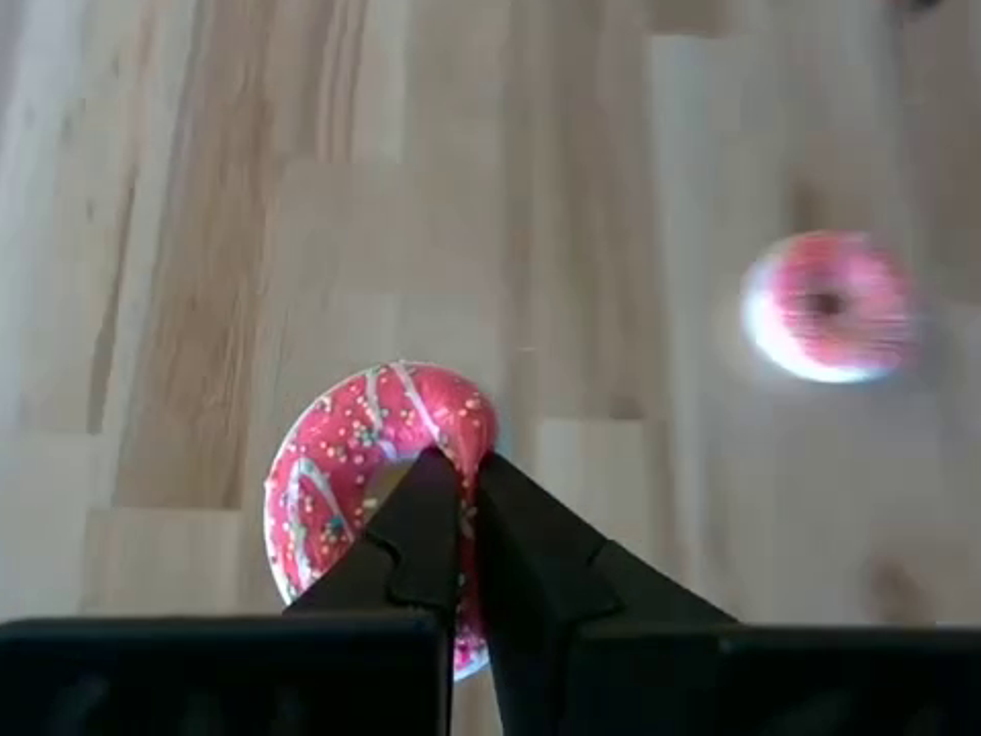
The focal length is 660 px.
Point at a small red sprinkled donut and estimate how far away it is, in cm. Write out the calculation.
Pixel: (828, 299)
Edge pixels: (830, 232), (830, 381)
Size in the image = 381 - 232 = 149 px
Real size ≈ 4.8 cm
Depth = focal length · real size / size in the image = 660 · 4.8 / 149 = 21.3 cm
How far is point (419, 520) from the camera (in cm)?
7.9
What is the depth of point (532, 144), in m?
0.231
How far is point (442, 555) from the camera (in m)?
0.071
